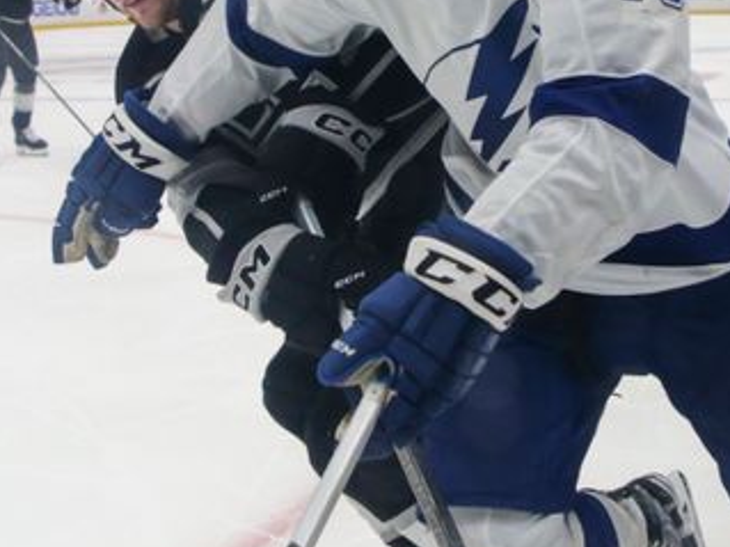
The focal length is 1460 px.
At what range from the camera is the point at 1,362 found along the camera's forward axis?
3438 mm

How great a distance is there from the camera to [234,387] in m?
3.18

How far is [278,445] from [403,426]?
1534 mm

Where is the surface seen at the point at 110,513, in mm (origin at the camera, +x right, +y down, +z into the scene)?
(-426, 402, 2499)

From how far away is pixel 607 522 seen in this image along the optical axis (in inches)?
67.6

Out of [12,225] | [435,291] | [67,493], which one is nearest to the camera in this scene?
[435,291]

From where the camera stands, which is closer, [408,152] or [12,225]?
[408,152]

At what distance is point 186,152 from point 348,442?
0.60m

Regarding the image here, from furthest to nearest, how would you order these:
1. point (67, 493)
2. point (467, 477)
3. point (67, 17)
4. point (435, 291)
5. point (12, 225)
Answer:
1. point (67, 17)
2. point (12, 225)
3. point (67, 493)
4. point (467, 477)
5. point (435, 291)

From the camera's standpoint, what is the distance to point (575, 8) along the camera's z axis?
1.32m

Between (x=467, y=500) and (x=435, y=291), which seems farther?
(x=467, y=500)

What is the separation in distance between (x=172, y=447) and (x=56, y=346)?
860 millimetres

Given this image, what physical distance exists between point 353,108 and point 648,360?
1.64ft

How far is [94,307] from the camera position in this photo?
12.9 ft

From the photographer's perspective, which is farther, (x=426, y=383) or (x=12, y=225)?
(x=12, y=225)

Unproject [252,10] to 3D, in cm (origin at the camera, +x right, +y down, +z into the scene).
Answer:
(-13, -32, 174)

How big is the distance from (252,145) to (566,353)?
53 cm

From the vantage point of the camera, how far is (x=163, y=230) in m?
4.93

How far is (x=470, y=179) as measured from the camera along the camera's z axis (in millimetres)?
1715

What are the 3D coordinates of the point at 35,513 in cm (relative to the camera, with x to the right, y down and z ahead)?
(-55, 40, 251)

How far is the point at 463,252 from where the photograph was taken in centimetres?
125

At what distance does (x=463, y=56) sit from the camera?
154 cm

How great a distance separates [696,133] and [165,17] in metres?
0.83
